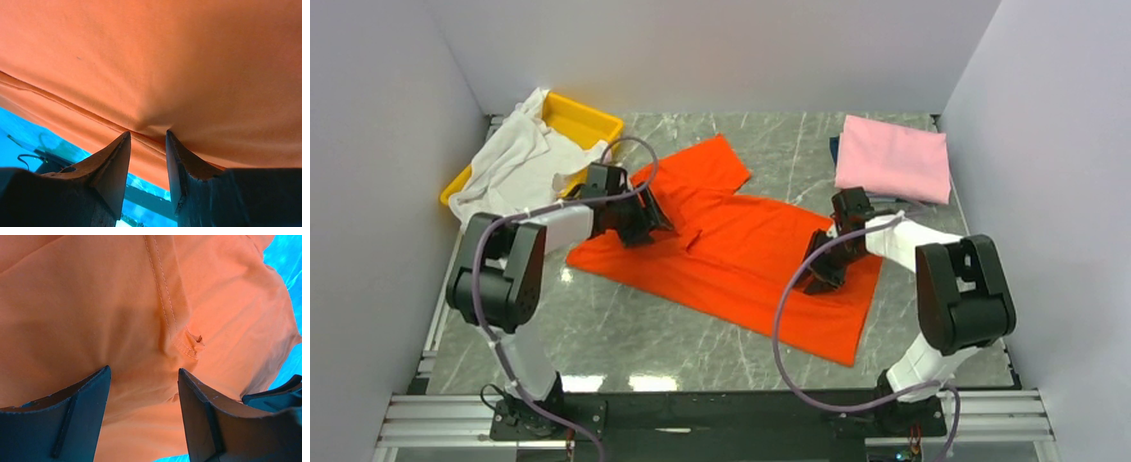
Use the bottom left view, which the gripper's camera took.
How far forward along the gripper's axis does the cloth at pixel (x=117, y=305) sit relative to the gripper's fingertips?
0.025 m
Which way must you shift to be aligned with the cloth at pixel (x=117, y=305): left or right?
left
